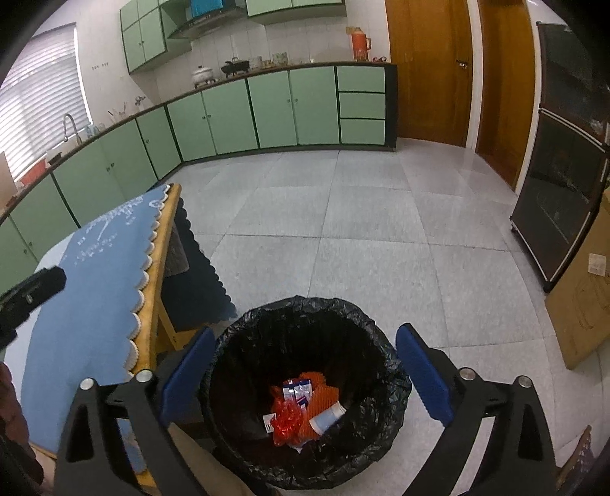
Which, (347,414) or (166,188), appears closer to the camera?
(347,414)

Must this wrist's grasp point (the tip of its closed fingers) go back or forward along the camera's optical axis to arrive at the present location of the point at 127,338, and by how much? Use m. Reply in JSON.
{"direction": "forward", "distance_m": 0.055}

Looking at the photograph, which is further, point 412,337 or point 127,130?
point 127,130

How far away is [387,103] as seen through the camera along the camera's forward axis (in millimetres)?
1457

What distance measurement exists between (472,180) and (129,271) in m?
1.98

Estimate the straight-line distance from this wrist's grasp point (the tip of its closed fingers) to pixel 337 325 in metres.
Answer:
0.32

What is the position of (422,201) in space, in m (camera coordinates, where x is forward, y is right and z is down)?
(1.199, 0.673, -0.337)

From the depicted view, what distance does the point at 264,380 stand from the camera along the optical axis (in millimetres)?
493

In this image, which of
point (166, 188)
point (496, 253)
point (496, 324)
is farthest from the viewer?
point (496, 253)

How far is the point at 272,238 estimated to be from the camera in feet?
3.56

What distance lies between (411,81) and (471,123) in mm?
798

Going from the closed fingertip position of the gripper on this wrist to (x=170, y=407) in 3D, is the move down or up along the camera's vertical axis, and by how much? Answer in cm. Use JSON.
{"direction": "down", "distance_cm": 1.7}

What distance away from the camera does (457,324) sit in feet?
2.18

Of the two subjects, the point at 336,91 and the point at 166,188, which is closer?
the point at 166,188

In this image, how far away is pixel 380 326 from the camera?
71.5 centimetres

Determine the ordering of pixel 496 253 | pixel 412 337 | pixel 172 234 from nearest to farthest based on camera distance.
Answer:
1. pixel 412 337
2. pixel 172 234
3. pixel 496 253

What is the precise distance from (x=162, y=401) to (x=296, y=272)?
86.3 centimetres

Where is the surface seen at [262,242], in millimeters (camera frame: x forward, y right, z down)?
(1074, -201, -79)

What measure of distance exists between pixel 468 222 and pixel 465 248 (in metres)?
0.24

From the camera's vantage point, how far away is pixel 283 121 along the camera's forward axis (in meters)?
1.73

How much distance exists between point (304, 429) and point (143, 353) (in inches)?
14.74

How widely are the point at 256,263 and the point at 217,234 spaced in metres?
0.34

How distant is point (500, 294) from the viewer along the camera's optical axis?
70.3cm

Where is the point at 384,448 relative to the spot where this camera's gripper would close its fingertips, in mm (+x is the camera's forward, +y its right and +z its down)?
(111, 113, 234)

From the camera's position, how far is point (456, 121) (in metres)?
1.78

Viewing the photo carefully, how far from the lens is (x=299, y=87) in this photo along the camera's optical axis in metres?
1.49

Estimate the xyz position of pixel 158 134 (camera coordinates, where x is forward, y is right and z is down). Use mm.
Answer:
(1704, -1434, -1216)
